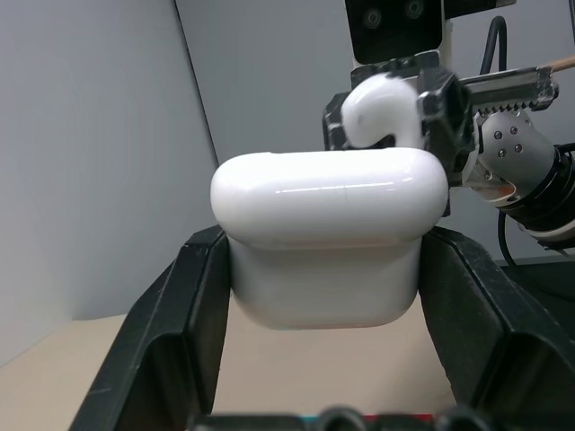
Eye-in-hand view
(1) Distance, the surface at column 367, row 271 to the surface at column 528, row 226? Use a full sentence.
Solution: Taking depth into account, the surface at column 367, row 271 and the surface at column 528, row 226 are 25.6 cm apart.
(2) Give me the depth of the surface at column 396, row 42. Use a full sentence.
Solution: The distance between the camera and the surface at column 396, row 42 comes out to 15.9 cm.
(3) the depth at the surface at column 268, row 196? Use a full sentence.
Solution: The range from the camera to the surface at column 268, row 196 is 7.1 cm.
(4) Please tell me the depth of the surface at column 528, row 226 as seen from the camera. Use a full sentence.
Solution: The depth at the surface at column 528, row 226 is 27.4 cm.
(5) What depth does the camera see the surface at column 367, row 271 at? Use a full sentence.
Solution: The z-distance from the camera to the surface at column 367, row 271 is 8.4 cm.
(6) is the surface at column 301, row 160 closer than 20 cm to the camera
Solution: Yep.
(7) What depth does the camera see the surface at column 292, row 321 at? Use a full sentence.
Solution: As far as I can tell, the surface at column 292, row 321 is 9.1 cm from the camera.
